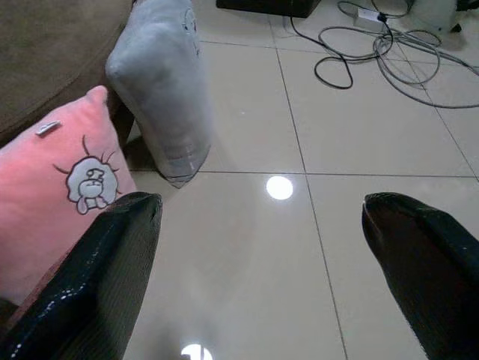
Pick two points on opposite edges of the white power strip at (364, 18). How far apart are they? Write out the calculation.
Actual size ≈ 12.8 cm
Edge pixels: (354, 16), (384, 24)
Size in the image = √((384 − 354)² + (24 − 16)²) = 31 px
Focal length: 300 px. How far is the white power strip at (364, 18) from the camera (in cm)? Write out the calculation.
Distance = focal length × actual size / size in the image = 300 × 12.8 / 31 = 123.9 cm
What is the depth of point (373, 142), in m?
0.93
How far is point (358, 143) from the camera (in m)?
0.92
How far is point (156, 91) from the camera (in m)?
0.49
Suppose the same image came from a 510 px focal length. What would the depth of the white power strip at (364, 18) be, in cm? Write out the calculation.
Distance = focal length × actual size / size in the image = 510 × 12.8 / 31 = 210.6 cm
